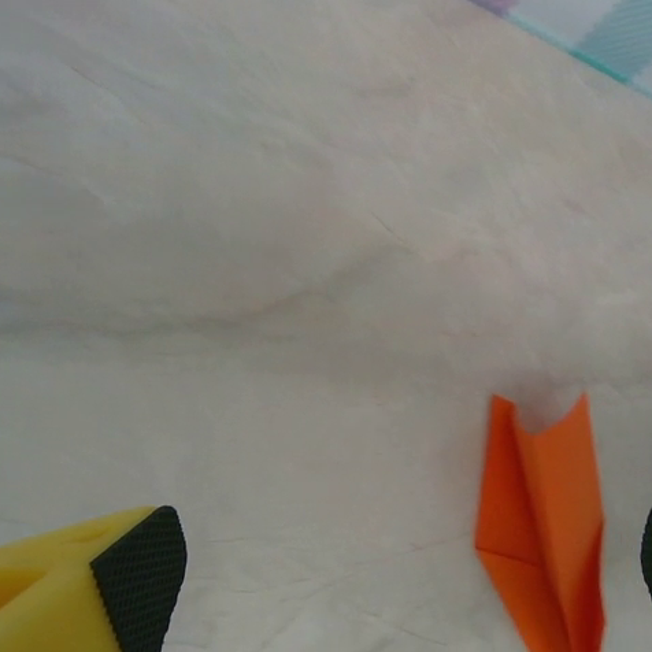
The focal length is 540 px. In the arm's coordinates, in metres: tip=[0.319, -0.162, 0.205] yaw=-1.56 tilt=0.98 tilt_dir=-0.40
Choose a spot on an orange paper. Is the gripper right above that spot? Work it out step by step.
Orange paper: at (541, 514)
Where the gripper would land: (197, 552)
Error right in the picture ≈ 0.180 m
Error up in the picture ≈ 0.021 m
Picture right, in the arm's axes = (cos(yaw), sin(yaw)) = (cos(-1.56), sin(-1.56)) = (0.011, -1.000)
Picture up, in the arm's axes = (-sin(yaw), cos(yaw)) = (1.000, 0.011)
Move = error right × picture right + error up × picture up = 0.180 × (0.011, -1.000) + 0.021 × (1.000, 0.011) = (0.023, -0.180) m
Goal = tip + move = (0.319, -0.162) + (0.023, -0.180) = (0.342, -0.342) m
Distance to move = √(0.023² + (-0.180)²) = 0.181 m
Lined up (within 0.02 m)? 0.181 ≥ 0.02, so no
